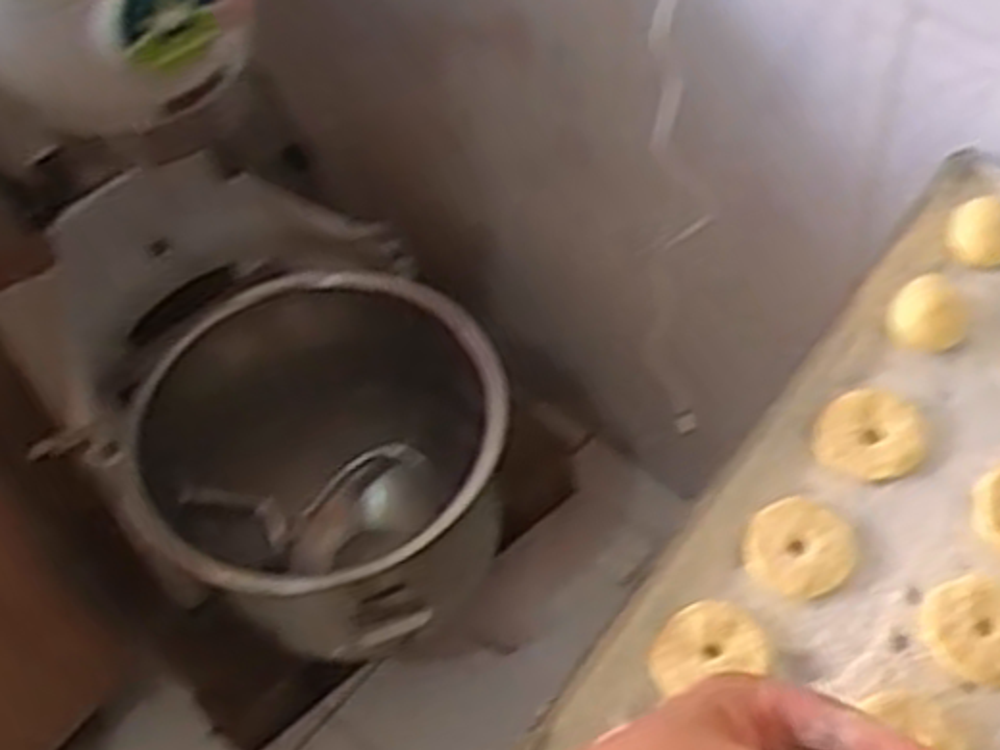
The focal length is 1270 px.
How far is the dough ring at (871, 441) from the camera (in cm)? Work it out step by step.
Edge pixels: (811, 435), (930, 435)
Real span ≈ 6.9 cm
Span in the image = 930 − 811 = 119 px
Distance = focal length × real span / span in the image = 1270 × 6.9 / 119 = 73.6 cm
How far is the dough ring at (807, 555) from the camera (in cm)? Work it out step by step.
Edge pixels: (741, 550), (859, 550)
Real span ≈ 6.6 cm
Span in the image = 859 − 741 = 118 px
Distance = focal length × real span / span in the image = 1270 × 6.6 / 118 = 71.0 cm
